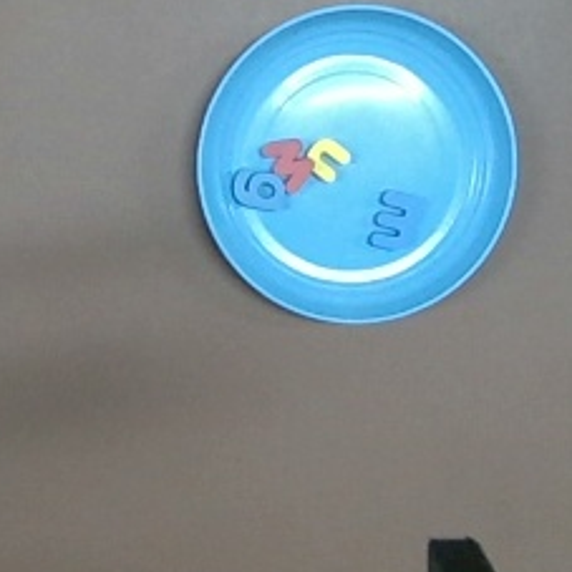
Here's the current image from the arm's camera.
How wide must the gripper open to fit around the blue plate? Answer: Roughly 196mm
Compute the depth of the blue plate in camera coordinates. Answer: Roughly 617mm
